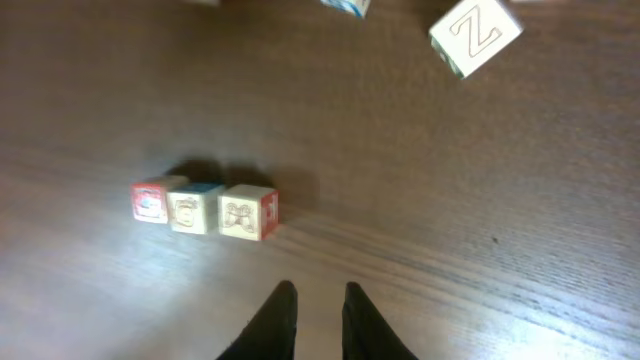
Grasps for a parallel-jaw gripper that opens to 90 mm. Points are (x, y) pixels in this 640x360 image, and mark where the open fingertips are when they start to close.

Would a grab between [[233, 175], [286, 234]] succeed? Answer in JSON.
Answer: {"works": true}

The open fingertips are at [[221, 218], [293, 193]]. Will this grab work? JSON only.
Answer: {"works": false, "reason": "blocked"}

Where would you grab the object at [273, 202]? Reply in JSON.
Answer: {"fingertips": [[250, 246], [261, 163]]}

